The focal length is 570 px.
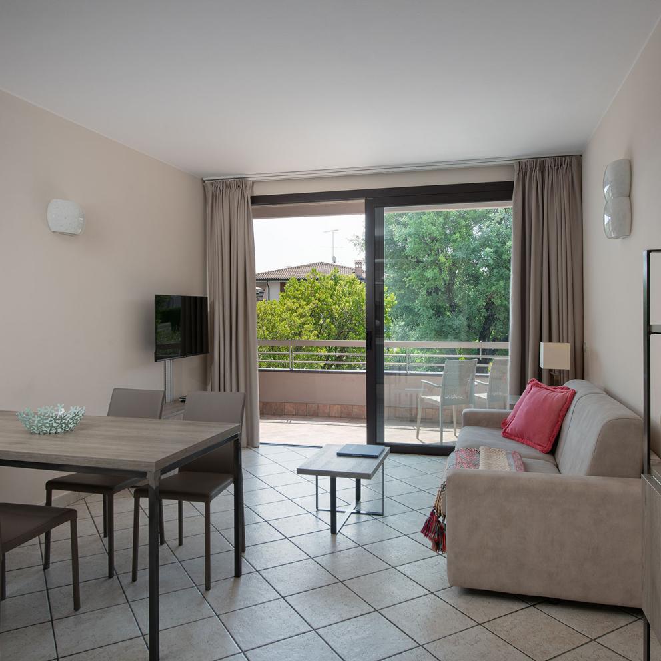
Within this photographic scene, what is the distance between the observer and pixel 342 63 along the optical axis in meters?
3.14

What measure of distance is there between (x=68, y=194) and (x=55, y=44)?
1.31 metres

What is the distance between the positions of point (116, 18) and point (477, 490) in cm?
277

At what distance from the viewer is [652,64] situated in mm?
2830

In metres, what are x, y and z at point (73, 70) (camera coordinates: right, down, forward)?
(-1.45, -1.47, 3.21)

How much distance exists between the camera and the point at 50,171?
3.86 m

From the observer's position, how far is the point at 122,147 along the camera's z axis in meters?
4.61

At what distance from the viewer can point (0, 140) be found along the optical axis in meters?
3.47

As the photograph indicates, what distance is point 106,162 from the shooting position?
4414mm

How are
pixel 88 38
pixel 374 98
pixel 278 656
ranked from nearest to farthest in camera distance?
pixel 278 656
pixel 88 38
pixel 374 98

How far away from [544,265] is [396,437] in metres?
2.11

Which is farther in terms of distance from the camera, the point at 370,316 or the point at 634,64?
the point at 370,316

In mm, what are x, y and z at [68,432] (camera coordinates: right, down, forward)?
(-1280, 499, 2768)

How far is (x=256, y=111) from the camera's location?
388 centimetres

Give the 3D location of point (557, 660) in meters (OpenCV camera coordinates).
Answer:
(0.87, 1.27, 2.18)

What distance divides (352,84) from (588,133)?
6.86 ft

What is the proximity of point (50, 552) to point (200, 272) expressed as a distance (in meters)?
3.25

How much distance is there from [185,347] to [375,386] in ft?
6.04

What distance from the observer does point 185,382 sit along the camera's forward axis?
5625 mm

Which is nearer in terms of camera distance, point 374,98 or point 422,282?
point 374,98

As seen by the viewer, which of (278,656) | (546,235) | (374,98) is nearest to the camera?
(278,656)

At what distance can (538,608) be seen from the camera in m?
2.58

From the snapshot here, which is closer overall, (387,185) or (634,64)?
(634,64)
